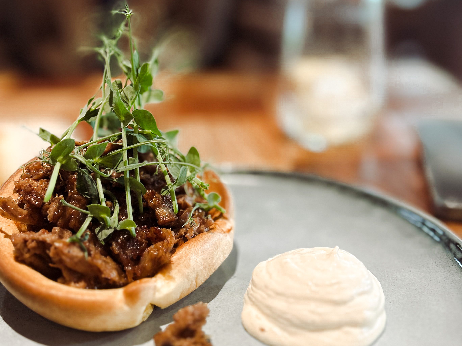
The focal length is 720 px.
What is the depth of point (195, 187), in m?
0.331
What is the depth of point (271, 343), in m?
0.268
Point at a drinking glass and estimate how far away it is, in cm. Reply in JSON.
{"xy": [331, 66], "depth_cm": 49.6}
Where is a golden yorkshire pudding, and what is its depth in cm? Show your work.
Location: (109, 299)
Opposite edges: (1, 280), (222, 262)
Size in pixels = √((222 - 1)² + (280 - 262)²) = 222 px
True size ≈ 8.5 cm
Distance from the camera = focal length · true size / size in pixels = 720 · 8.5 / 222 = 27.6 cm
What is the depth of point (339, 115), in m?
0.503
